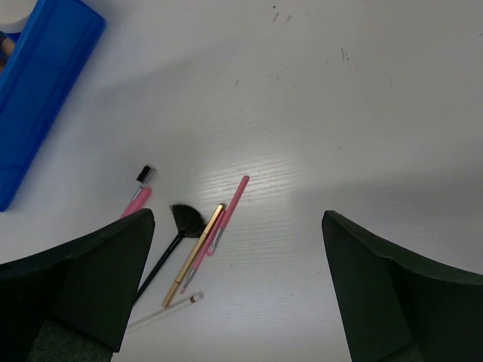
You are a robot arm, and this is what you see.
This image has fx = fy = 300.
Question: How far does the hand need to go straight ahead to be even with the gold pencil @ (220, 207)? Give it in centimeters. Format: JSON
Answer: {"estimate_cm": 11.3}

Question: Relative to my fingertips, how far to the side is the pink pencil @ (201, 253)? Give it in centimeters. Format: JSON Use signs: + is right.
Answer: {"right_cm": -5.0}

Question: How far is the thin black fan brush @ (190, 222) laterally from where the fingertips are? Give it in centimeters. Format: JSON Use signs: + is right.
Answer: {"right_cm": -6.4}

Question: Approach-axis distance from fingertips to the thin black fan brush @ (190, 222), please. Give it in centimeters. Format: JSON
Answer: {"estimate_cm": 10.6}

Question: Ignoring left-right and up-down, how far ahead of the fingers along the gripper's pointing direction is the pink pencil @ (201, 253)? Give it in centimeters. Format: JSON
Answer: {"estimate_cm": 7.7}

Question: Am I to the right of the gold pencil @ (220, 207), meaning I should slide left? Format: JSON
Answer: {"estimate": true}

